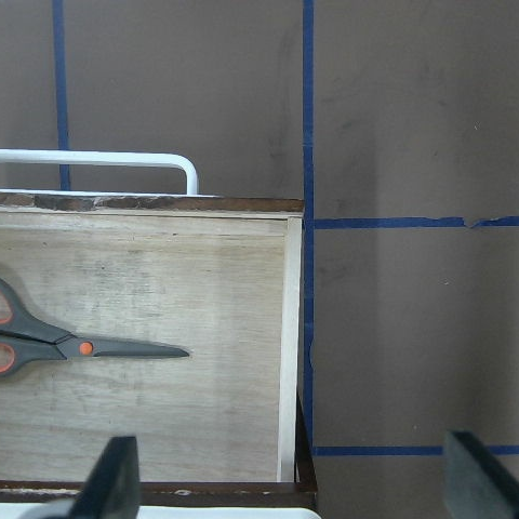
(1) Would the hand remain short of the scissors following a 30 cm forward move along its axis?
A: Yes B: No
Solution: B
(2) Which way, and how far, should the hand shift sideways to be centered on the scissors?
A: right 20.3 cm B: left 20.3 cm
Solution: B
